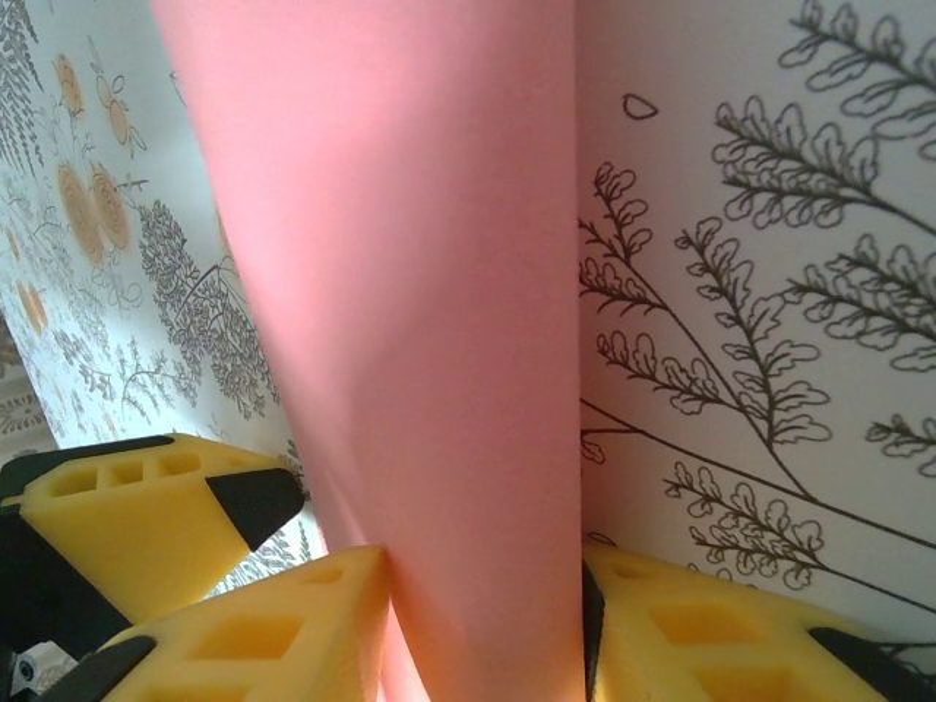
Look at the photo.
- fingertips to the pink paper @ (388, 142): 0.011 meters to the left, then 0.065 meters up, then 0.003 meters forward
